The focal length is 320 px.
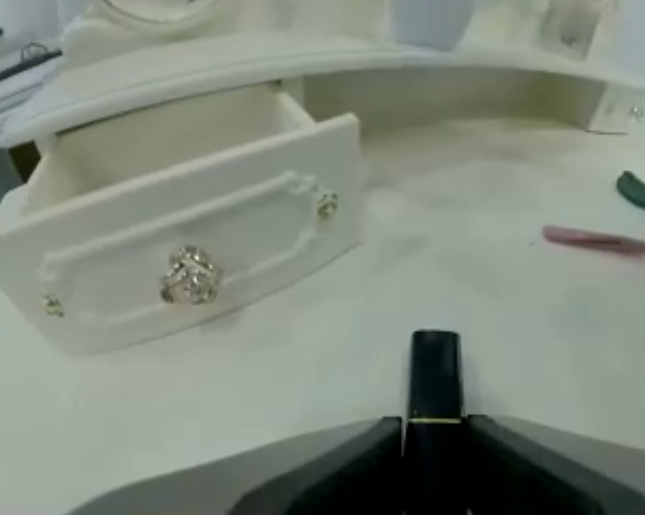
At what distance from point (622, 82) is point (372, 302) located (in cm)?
42.7

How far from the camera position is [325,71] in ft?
0.614

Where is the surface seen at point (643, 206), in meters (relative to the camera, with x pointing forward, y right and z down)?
(0.198, 0.290, -0.052)

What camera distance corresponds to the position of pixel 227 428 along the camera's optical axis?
0.414 feet

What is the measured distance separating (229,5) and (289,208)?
22.0cm

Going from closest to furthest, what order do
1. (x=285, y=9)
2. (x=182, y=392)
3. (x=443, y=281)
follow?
(x=182, y=392), (x=443, y=281), (x=285, y=9)

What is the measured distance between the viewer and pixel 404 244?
19.1cm

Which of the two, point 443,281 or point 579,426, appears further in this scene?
point 443,281

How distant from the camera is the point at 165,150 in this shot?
19.1 centimetres

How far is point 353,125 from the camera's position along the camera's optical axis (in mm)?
148

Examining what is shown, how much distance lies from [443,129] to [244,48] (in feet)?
0.703

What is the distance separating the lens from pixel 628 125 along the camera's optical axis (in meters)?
0.315

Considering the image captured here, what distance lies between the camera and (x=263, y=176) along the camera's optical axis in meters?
0.140

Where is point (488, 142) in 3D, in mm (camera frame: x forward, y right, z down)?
(294, 165, -124)

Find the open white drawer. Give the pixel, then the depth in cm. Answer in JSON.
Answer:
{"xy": [182, 246], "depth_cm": 14.1}

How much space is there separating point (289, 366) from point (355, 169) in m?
0.099

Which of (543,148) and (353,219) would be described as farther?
(543,148)

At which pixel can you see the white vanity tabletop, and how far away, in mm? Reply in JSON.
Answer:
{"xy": [458, 283], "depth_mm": 165}

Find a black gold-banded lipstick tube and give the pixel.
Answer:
(436, 381)

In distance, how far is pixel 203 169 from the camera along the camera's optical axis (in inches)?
5.01
